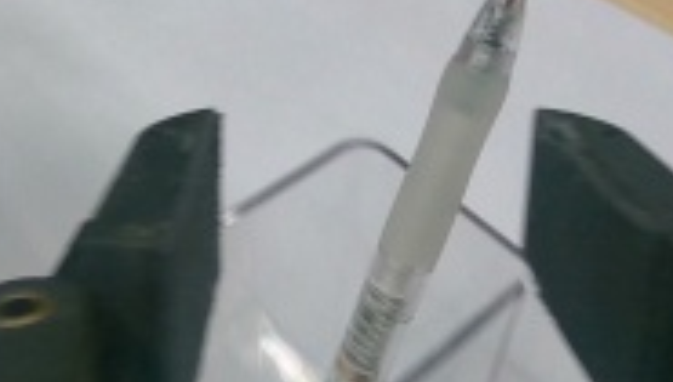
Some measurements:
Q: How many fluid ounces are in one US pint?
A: 16 fluid ounces
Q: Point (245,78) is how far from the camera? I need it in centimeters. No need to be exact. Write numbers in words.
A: thirty-three centimetres
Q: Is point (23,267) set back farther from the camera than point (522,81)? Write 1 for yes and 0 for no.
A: 0
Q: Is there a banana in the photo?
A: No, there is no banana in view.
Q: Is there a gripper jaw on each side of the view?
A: Yes, one on each side.
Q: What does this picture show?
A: A pen with a frosted grip stands at a slant between two dark gripper jaws, with a clear, dark-edged object and a pale surface behind it.
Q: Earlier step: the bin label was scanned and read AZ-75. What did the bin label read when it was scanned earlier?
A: The bin label read AZ-75.
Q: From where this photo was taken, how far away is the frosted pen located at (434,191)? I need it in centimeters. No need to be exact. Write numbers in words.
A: twelve centimetres
